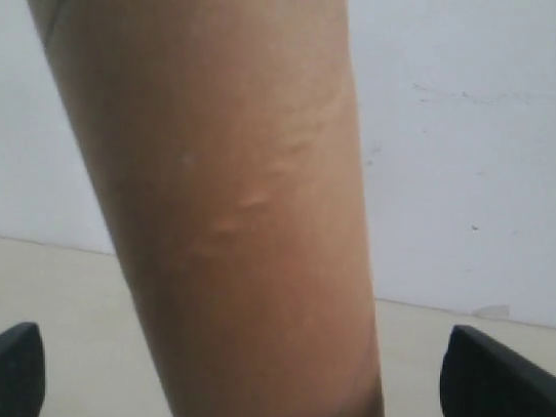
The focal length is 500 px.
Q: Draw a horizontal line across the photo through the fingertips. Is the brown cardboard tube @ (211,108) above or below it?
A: above
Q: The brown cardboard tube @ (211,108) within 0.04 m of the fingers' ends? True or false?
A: false
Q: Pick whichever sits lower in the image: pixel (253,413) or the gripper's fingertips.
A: pixel (253,413)
